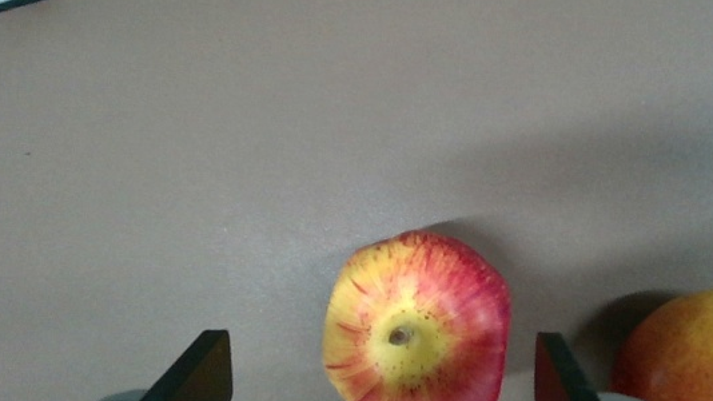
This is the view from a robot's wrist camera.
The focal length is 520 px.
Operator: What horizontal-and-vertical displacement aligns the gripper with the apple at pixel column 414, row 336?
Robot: 1.0 cm to the right; 0.4 cm up.
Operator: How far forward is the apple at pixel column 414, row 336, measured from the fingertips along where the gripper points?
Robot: Approximately 1.0 cm.
